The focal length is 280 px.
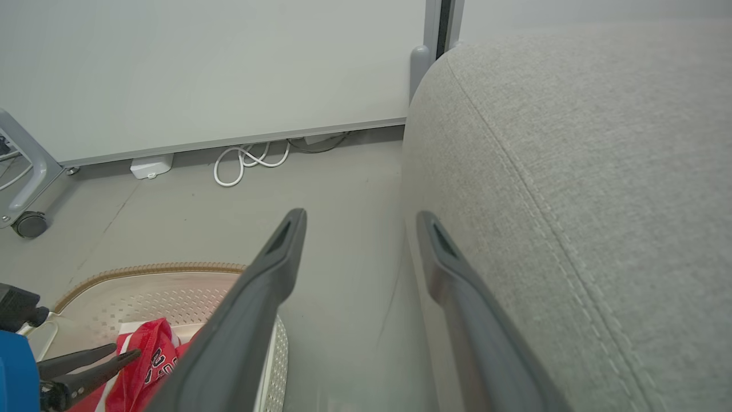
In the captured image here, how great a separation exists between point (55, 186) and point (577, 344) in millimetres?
1155

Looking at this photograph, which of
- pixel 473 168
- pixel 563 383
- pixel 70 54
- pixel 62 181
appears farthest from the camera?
pixel 62 181

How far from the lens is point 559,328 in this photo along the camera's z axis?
0.115 metres

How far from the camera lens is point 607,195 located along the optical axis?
0.128 m

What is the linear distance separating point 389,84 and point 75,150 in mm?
796

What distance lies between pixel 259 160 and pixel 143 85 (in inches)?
11.25

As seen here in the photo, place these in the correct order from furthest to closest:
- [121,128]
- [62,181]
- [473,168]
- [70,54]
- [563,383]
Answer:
[62,181] → [121,128] → [70,54] → [473,168] → [563,383]

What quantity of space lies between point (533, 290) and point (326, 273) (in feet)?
1.346

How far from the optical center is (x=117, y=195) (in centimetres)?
69.6

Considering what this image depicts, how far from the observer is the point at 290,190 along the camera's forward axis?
25.95 inches

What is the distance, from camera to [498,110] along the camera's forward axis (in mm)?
202

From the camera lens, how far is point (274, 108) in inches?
25.17

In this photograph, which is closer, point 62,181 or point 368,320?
point 368,320

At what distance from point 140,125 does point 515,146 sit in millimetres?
787

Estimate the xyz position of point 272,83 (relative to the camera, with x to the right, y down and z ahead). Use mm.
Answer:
(-196, -259, 596)

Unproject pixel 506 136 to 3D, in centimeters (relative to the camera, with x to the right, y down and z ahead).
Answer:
(9.5, -4.5, 18.3)

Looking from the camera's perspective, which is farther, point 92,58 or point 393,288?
point 92,58

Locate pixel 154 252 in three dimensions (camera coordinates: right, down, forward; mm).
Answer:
(-434, 100, 565)

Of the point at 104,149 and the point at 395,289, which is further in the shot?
the point at 104,149

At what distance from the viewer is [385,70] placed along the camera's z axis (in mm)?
599

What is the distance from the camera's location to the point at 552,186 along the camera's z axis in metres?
0.145

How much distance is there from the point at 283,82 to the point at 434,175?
48.7 cm

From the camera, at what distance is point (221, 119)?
647mm
